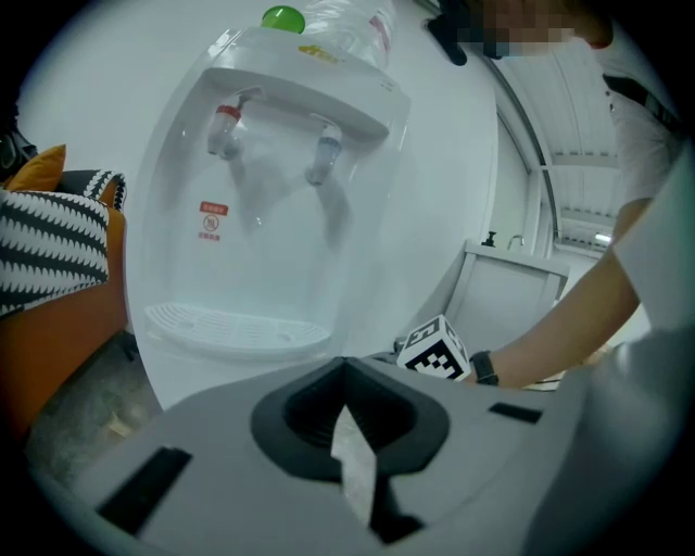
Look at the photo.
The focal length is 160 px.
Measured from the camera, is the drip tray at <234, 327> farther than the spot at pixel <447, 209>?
Nope.
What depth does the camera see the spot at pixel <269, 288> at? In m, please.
0.197
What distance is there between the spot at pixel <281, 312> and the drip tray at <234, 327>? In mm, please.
64
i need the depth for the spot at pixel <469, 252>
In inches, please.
28.6
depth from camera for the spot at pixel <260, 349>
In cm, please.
15.5
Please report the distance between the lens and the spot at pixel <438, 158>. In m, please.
0.552
